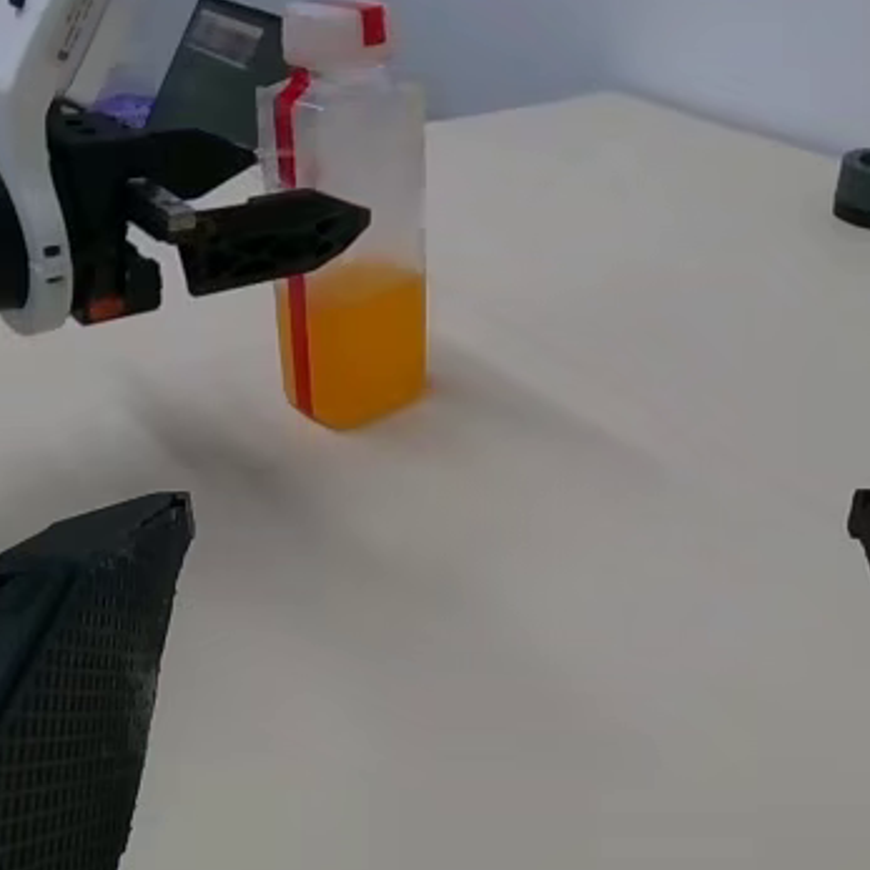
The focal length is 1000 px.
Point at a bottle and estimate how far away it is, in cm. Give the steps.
Location: (362, 344)
Opposite edges: (338, 1), (346, 427)
Size in the image = √((346 - 338)² + (427 - 1)²) = 426 px
Actual size ≈ 15.7 cm
Depth = focal length · actual size / size in the image = 1000 · 15.7 / 426 = 36.9 cm
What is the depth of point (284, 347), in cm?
39.2
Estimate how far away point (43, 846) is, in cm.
6.7
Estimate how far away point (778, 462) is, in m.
0.372
